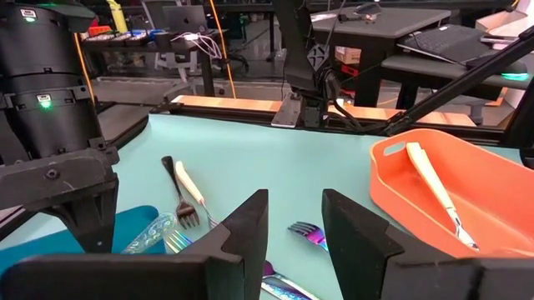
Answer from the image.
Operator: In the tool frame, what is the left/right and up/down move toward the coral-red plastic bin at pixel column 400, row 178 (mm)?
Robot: right by 191, then down by 124
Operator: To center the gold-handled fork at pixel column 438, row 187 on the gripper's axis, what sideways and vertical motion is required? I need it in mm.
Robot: right by 210, then down by 107
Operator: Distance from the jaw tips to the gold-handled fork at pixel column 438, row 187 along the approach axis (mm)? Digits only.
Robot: 217
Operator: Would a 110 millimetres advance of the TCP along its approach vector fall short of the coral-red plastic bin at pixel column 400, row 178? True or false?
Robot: True
